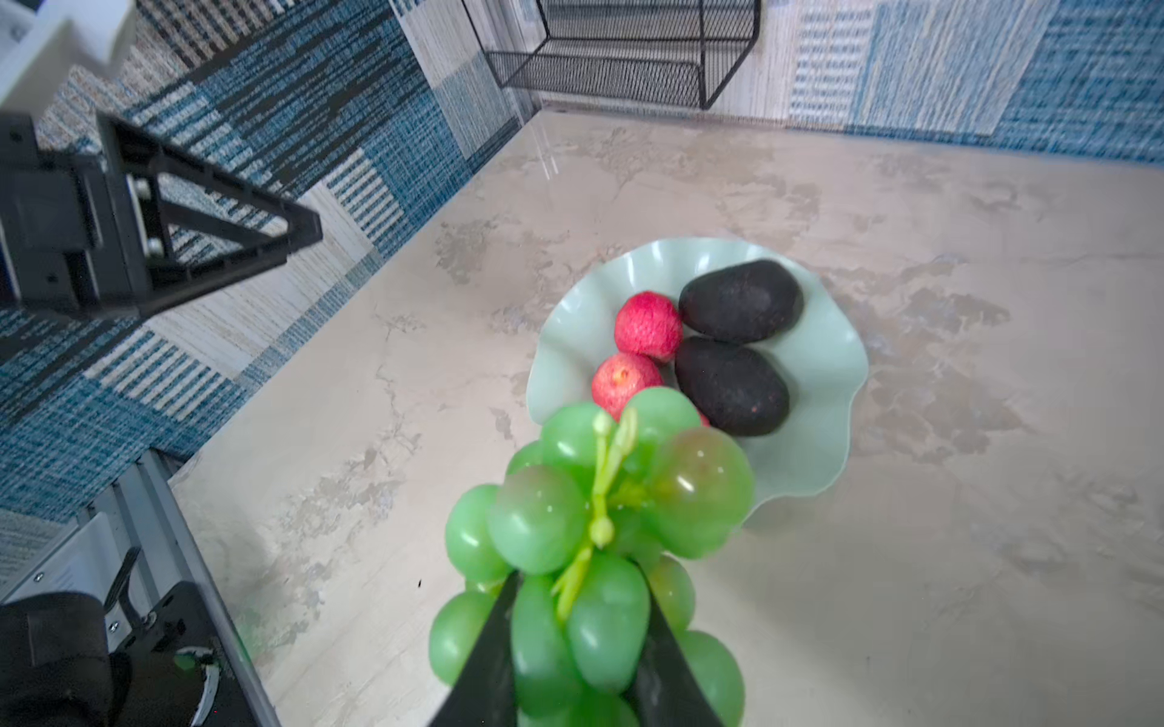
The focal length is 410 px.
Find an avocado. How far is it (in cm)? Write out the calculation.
Pixel: (741, 304)
Edges: (683, 320), (800, 289)
Apparent size = √((800 − 683)² + (320 − 289)²) = 121 px
Physical size ≈ 8.4 cm
Depth = focal length × physical size ÷ apparent size = 410 × 8.4 ÷ 121 = 28.5 cm
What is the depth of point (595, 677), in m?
0.067
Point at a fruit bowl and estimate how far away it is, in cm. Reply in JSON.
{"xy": [818, 357], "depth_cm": 27.9}
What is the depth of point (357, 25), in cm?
51.9
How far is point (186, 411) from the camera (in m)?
0.521
